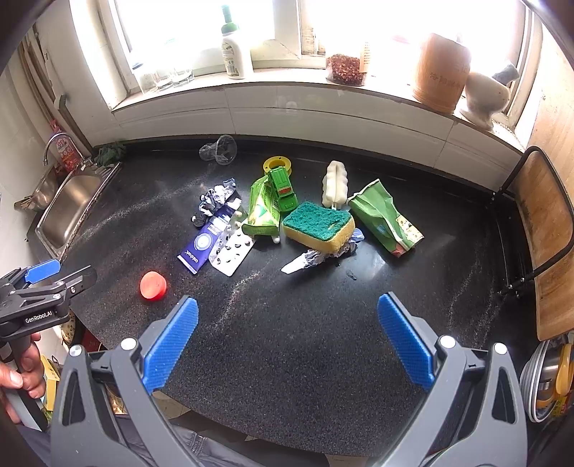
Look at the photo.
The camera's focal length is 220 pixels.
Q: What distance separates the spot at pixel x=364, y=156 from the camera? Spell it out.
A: Forty-one centimetres
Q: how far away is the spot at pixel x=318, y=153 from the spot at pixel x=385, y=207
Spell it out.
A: Nineteen centimetres
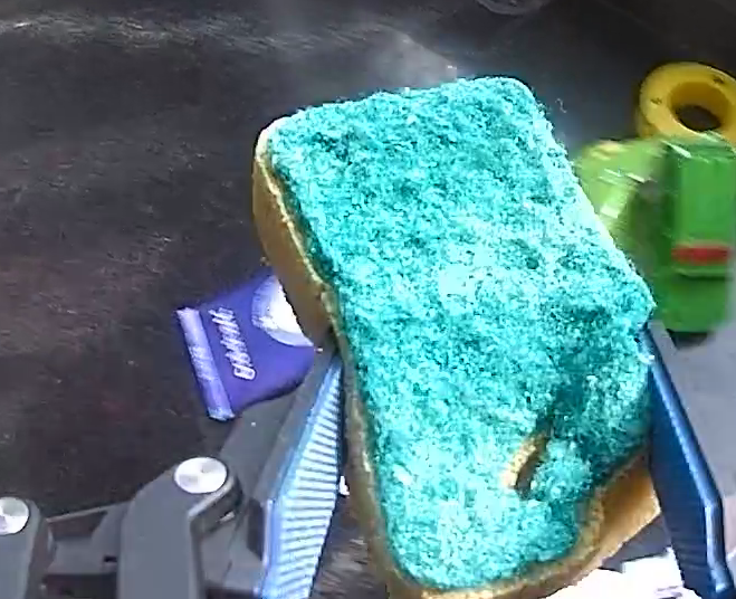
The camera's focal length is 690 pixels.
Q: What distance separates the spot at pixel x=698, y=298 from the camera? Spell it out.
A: Twenty-five centimetres
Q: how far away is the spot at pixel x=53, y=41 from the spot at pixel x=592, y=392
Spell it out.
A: Forty-four centimetres
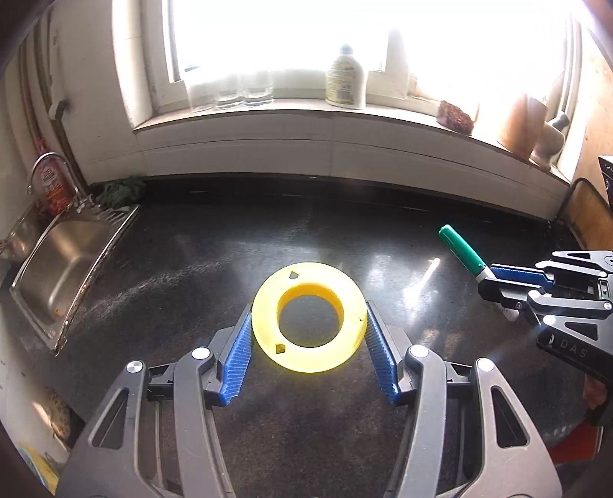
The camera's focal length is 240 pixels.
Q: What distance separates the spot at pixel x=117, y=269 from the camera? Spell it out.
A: Thirty-three centimetres
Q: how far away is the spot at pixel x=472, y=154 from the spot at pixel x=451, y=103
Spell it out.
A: Eleven centimetres
